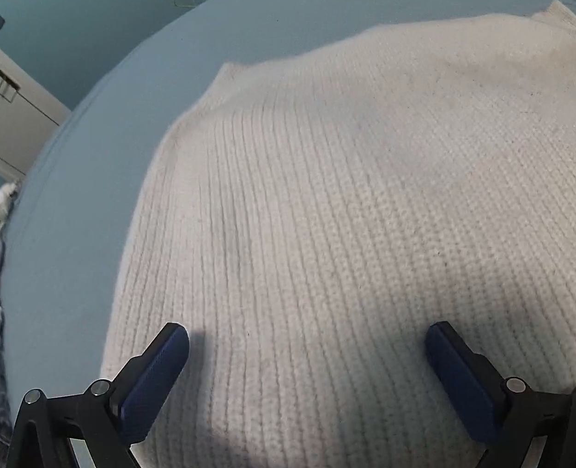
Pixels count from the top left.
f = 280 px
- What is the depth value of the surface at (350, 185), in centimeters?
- about 13.8 cm
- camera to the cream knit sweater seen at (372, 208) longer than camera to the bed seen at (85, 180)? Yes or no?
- no
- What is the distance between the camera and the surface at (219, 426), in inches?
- about 3.7 in
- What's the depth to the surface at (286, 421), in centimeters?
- about 9.1 cm
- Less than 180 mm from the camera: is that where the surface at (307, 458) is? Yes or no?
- yes
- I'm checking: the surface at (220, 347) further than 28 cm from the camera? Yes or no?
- no
